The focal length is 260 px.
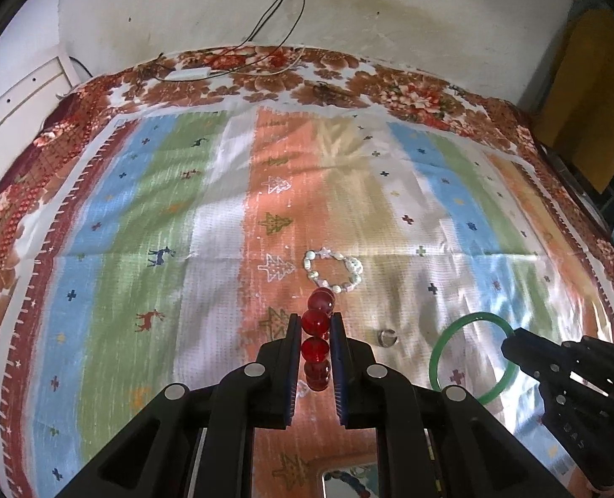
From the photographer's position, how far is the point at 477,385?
0.23m

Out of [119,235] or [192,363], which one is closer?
[192,363]

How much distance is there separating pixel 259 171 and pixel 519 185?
0.73 meters

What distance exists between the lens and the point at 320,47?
0.71m

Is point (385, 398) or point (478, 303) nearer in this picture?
point (385, 398)

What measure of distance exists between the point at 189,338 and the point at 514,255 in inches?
20.91

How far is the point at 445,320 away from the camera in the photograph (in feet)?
0.91

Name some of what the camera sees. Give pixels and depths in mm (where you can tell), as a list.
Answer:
- pale shell bracelet (334,270)
- striped cloth (183,234): 301 mm
- white adapter (187,72): 610 mm
- red bead bracelet (316,340)
- small clear ring (387,337)

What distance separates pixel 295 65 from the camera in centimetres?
67.9

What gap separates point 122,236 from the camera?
28.6 centimetres

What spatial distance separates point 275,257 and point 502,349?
251 mm

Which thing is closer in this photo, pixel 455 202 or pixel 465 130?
pixel 455 202

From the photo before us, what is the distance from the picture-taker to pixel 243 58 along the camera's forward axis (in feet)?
2.19

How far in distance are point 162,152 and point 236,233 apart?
10.11 inches

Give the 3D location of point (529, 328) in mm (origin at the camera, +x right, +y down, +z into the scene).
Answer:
(356, 123, 285)

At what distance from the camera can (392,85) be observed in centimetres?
70.1

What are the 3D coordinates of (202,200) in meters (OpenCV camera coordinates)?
(-0.148, -0.070, 0.341)

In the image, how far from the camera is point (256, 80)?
0.62 metres
